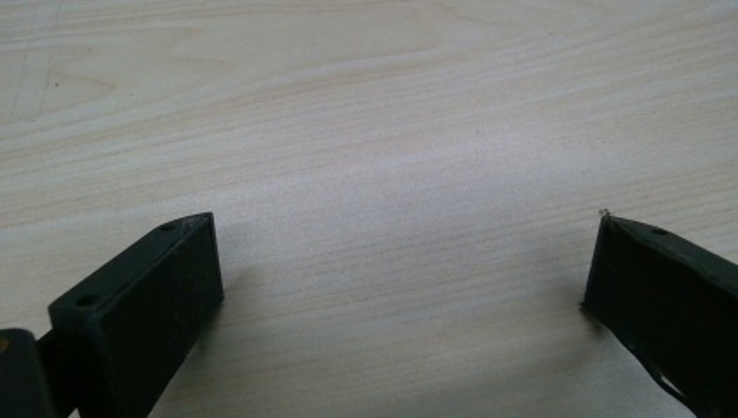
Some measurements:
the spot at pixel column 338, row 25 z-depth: 14.6 cm.
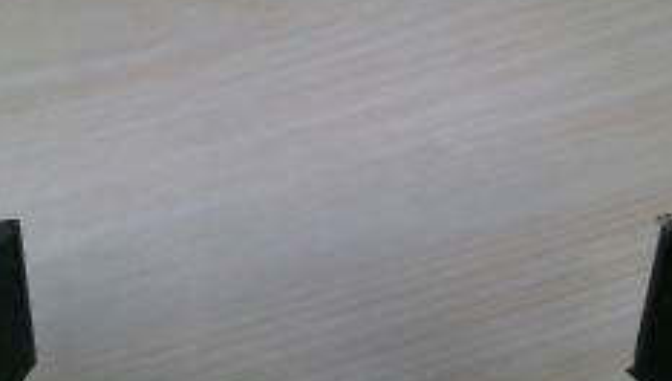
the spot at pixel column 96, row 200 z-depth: 12.6 cm.
